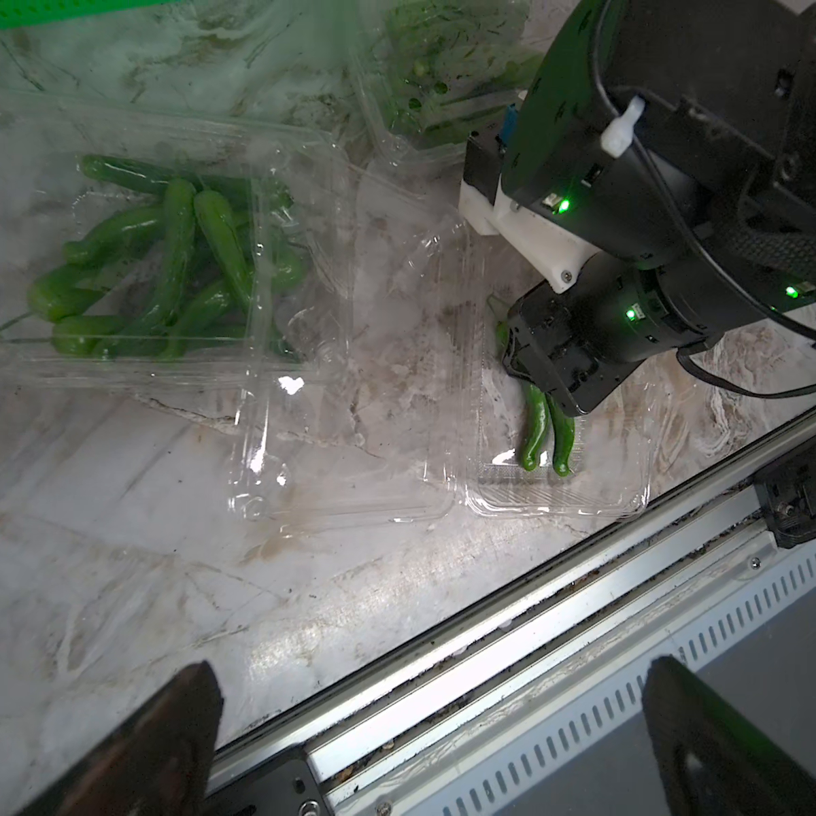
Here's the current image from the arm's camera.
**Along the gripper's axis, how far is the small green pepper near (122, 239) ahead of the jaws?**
20.5 centimeters.

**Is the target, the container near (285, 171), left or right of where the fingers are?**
Left.

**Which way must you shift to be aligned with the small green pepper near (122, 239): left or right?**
Left.

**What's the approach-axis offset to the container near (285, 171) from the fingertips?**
28.0 centimeters.

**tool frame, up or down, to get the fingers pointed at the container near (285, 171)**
Up.

